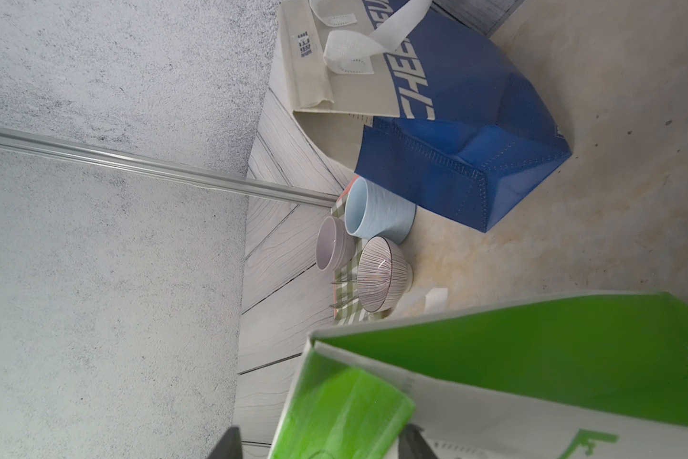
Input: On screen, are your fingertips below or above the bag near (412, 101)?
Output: below
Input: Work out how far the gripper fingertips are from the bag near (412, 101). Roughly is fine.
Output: 23 cm
